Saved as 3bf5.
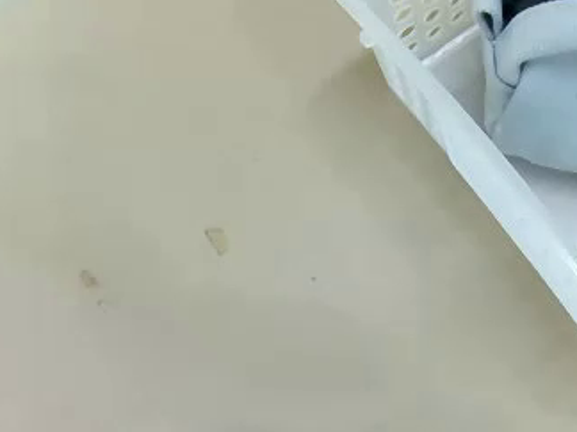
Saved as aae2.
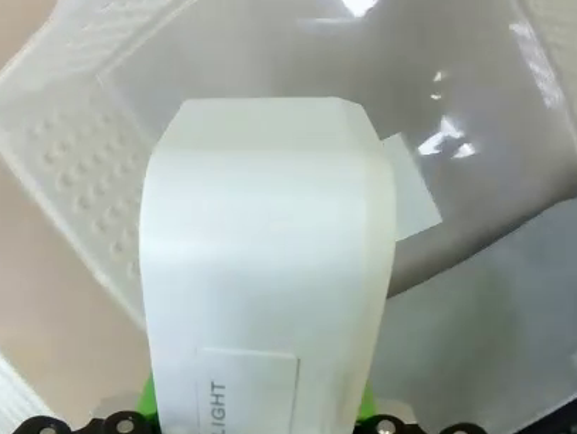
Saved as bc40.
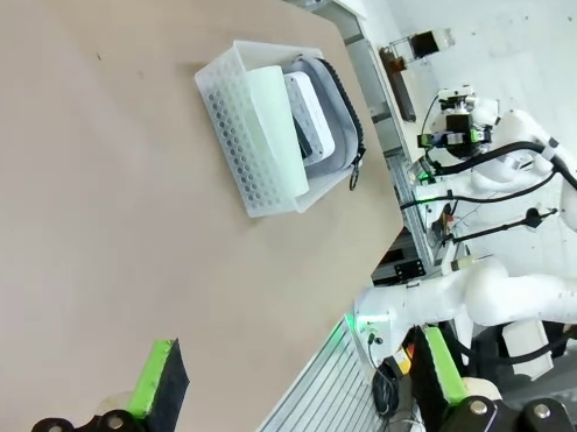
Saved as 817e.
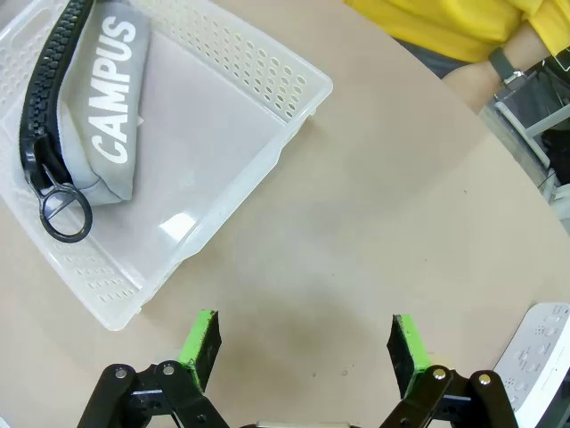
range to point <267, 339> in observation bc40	19.8 inches
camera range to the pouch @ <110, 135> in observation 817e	9.0 inches
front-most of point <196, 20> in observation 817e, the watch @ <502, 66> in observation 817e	point <196, 20> in observation 817e
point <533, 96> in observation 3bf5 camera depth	7.8 inches
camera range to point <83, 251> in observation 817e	8.5 inches
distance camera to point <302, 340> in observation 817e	9.8 inches
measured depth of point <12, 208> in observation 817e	6.6 inches
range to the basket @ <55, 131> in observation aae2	8.1 inches
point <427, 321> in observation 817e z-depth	10.4 inches
